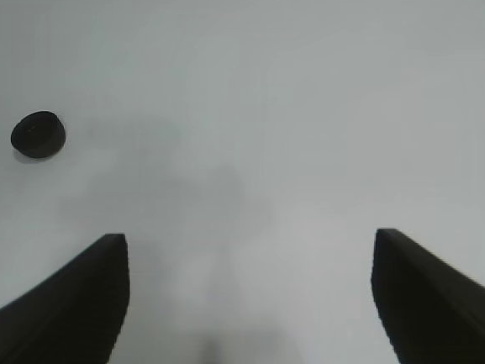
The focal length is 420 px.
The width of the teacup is 2 in.
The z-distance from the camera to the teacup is 17 in.
